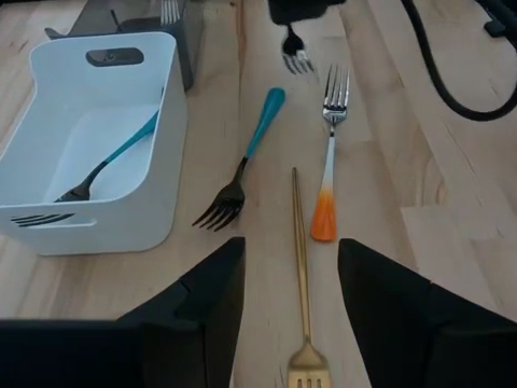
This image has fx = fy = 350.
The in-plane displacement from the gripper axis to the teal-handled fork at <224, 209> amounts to 47 millimeters to the left and 57 millimeters down.
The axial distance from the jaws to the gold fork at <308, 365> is 81 millimeters.
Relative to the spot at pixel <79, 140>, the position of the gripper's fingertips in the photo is lower.
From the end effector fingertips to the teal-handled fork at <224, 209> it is 198 millimeters.
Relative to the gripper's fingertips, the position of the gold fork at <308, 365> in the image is lower.
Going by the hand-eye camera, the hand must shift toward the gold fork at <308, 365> down.
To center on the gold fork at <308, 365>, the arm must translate right.
